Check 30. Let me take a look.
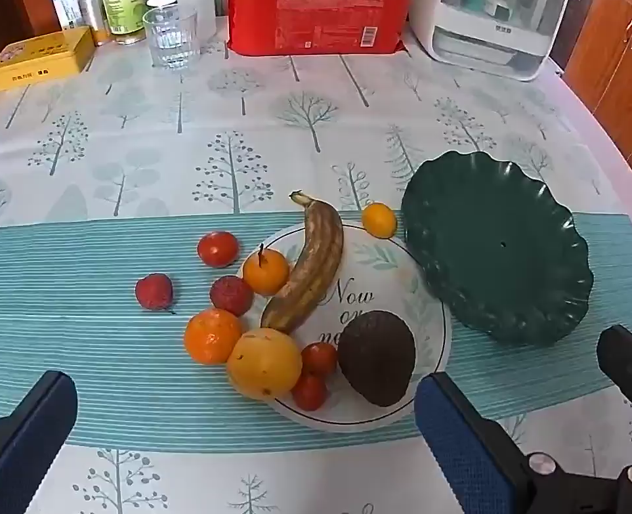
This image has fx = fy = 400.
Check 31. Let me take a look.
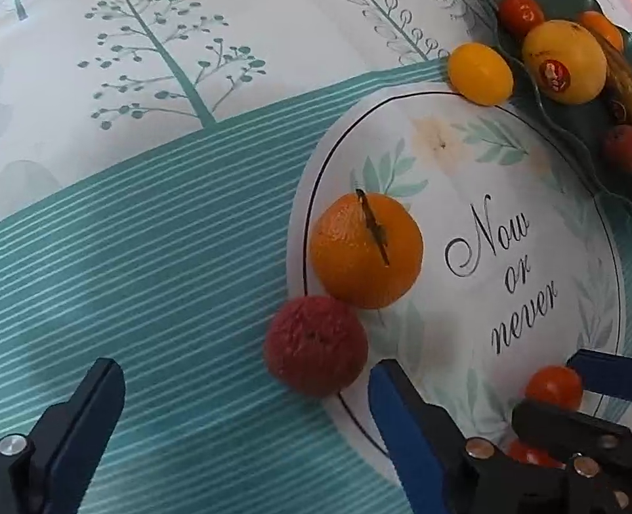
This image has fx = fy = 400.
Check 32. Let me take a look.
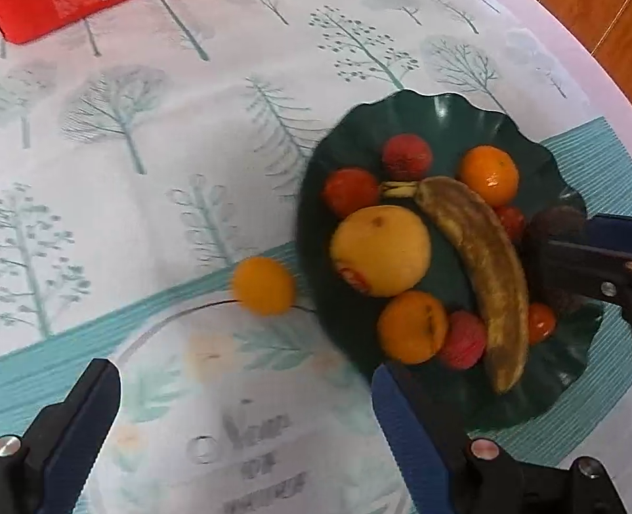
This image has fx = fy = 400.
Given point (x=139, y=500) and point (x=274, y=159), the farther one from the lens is point (x=274, y=159).
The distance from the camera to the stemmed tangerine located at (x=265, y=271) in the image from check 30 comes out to 335 mm.
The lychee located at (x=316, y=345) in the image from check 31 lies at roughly 120 mm from the camera.
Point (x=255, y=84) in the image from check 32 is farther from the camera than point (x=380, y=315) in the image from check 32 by 80 mm.
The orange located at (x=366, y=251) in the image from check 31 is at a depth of 127 mm.
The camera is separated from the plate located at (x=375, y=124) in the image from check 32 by 277 mm.
